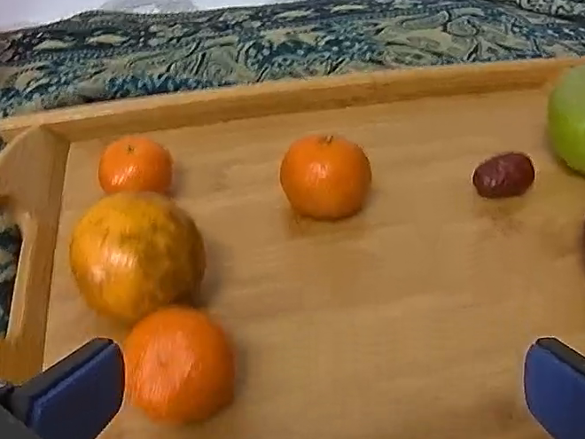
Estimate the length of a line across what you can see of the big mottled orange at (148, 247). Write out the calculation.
Physical span ~ 5.1 cm
Opposite edges: (73, 279), (196, 228)
Span in pixels = sqrt((196 - 73)**2 + (279 - 228)**2) = 133 px
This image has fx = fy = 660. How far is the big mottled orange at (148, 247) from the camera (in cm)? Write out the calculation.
Distance = focal length * physical span / span in pixels = 660 * 5.1 / 133 = 25.3 cm
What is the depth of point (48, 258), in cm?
28.4
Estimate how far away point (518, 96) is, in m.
0.404
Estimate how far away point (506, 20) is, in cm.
54.6
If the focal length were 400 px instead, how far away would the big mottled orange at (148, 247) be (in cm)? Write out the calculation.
Distance = focal length * physical span / span in pixels = 400 * 5.1 / 133 = 15.3 cm
